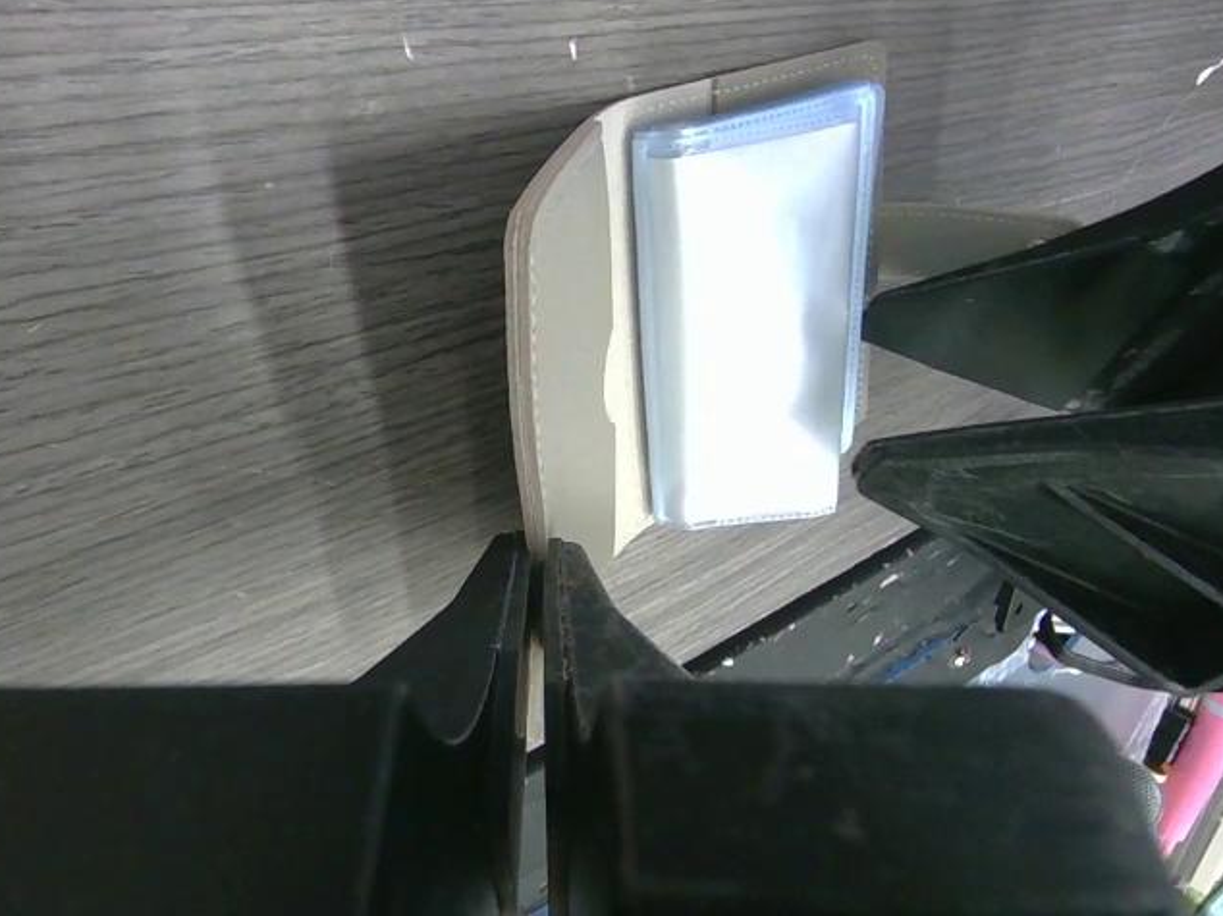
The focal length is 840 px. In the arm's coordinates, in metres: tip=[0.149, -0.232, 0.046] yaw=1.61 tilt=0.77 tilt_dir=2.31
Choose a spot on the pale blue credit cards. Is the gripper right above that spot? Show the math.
Pale blue credit cards: pixel (745, 319)
Where the gripper would land: (430, 489)
Error right in the image: about 0.067 m
Error up in the image: about 0.031 m
Image right, in the arm's axes = (cos(yaw), sin(yaw)) = (cos(1.61), sin(1.61)) = (-0.039, 0.999)
Image up, in the arm's axes = (-sin(yaw), cos(yaw)) = (-0.999, -0.039)
Move = error right * image right + error up * image up = 0.067 * (-0.039, 0.999) + 0.031 * (-0.999, -0.039) = (-0.034, 0.066) m
Target = tip + move = (0.149, -0.232) + (-0.034, 0.066) = (0.115, -0.166) m
Length of the move = sqrt((-0.034)^2 + 0.066^2) = 0.074 m
Lined up (within 0.02 m)? 0.074 >= 0.02, so no
